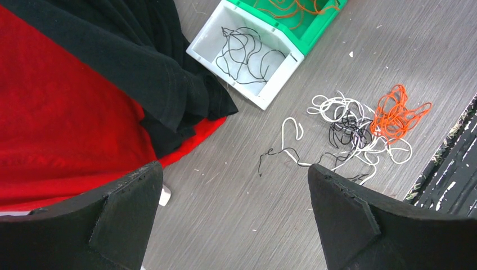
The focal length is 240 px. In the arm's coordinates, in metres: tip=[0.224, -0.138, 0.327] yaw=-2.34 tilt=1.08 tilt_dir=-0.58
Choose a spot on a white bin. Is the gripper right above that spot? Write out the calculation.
White bin: at (229, 18)
Where the gripper would land: (297, 174)
Gap right in the picture ≈ -0.105 m
Gap up in the picture ≈ 0.295 m
Picture right, in the arm's axes = (cos(yaw), sin(yaw)) = (cos(-2.34), sin(-2.34)) = (-0.696, -0.718)
Picture up, in the arm's axes = (-sin(yaw), cos(yaw)) = (0.718, -0.696)
Move = gap right * picture right + gap up * picture up = -0.105 * (-0.696, -0.718) + 0.295 * (0.718, -0.696) = (0.285, -0.130) m
Goal = tip + move = (0.224, -0.138) + (0.285, -0.130) = (0.509, -0.268) m
Distance to move = sqrt(0.285^2 + (-0.130)^2) = 0.313 m
Lined up (within 0.02 m)? 0.313 >= 0.02, so no
